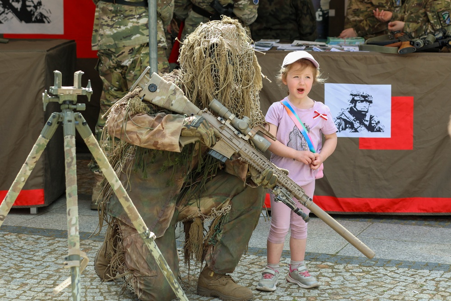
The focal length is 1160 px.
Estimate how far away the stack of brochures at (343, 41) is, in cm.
1035.9
